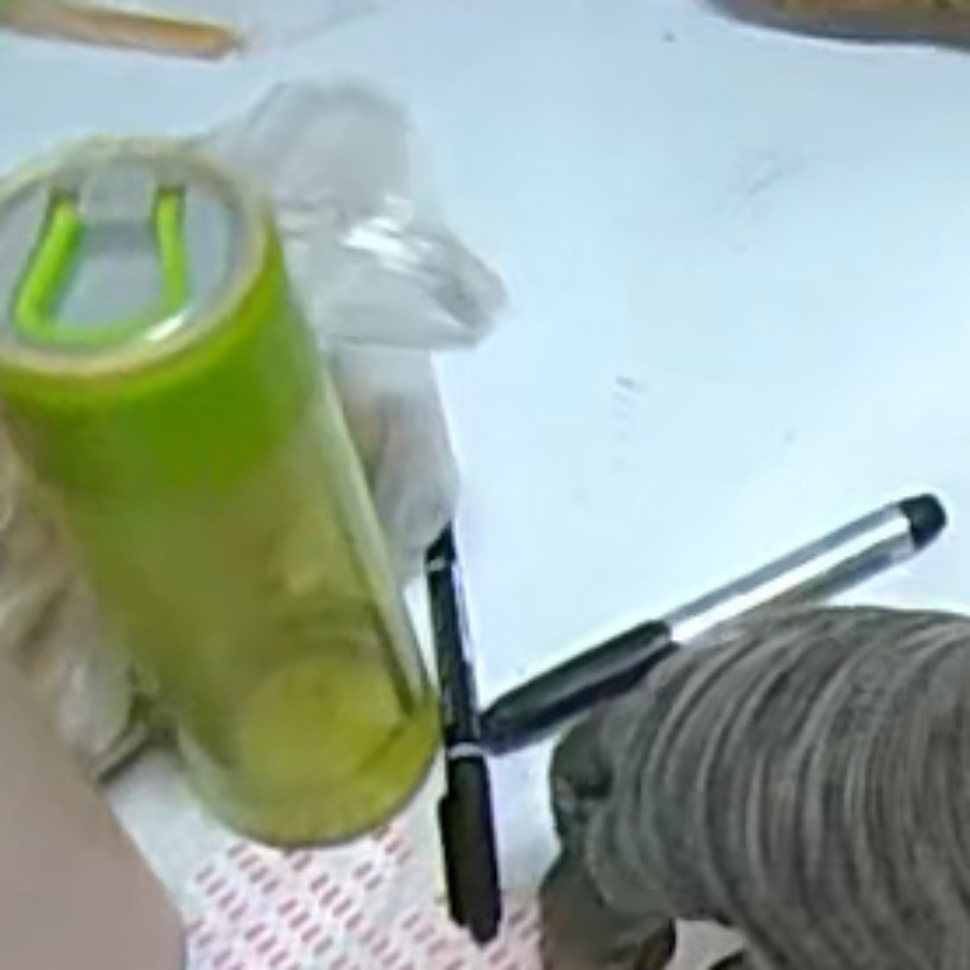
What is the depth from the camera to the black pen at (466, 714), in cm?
52.9
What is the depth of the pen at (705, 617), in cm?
54.2
